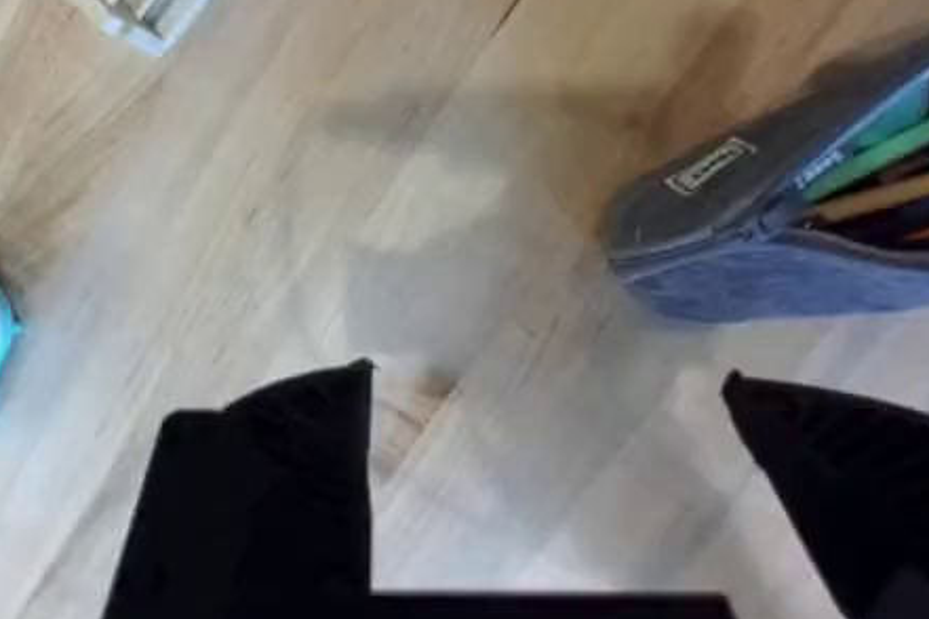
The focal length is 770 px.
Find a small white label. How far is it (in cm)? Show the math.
Position in the image: (687, 182)
Edge pixels: (675, 189), (747, 142)
Size in the image = sqrt((747 - 675)^2 + (189 - 142)^2) = 86 px
True size: about 3.8 cm
Distance from the camera = focal length * true size / size in the image = 770 * 3.8 / 86 = 34.0 cm
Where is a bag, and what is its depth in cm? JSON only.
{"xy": [721, 253], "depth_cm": 32.5}
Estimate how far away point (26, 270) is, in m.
0.456
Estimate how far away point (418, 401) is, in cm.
43.1
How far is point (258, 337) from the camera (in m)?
0.440
